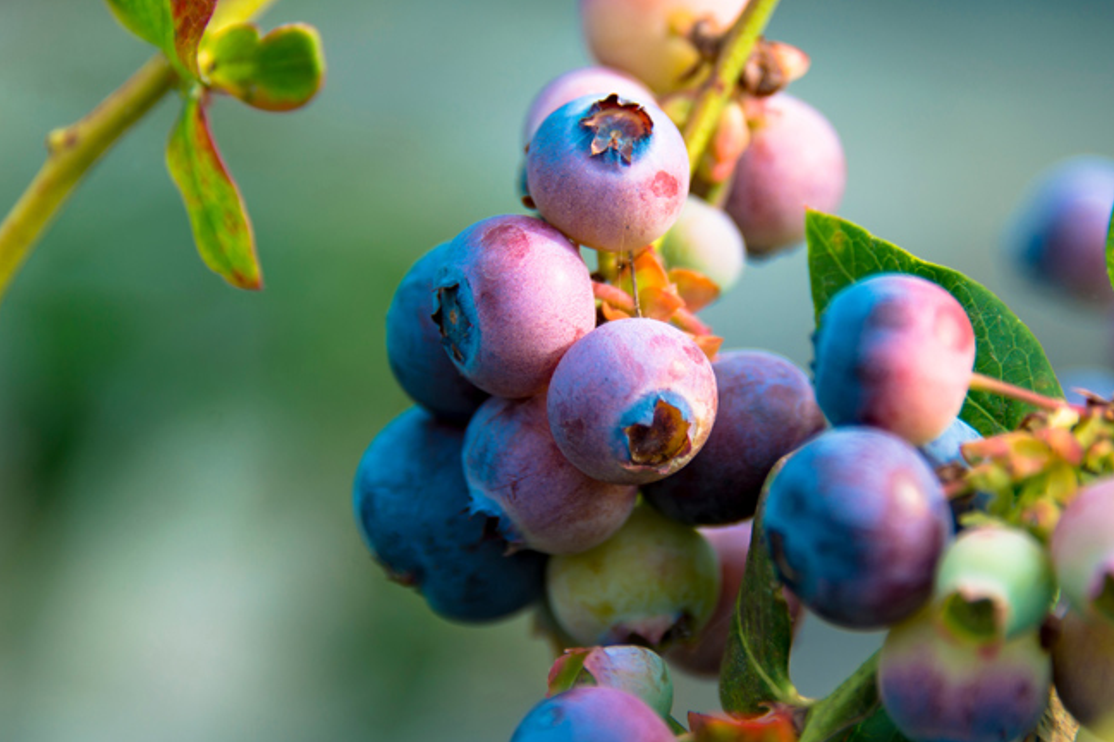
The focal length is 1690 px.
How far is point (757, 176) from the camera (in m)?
0.152
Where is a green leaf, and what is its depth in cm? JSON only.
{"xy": [757, 634], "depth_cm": 11.6}
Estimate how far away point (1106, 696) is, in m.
0.098
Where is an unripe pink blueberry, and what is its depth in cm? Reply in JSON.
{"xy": [511, 303], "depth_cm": 11.6}
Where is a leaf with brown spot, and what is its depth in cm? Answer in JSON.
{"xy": [212, 198], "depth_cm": 14.3}
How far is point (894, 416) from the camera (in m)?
0.101
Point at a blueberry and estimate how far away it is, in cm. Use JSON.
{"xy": [437, 524], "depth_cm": 13.4}
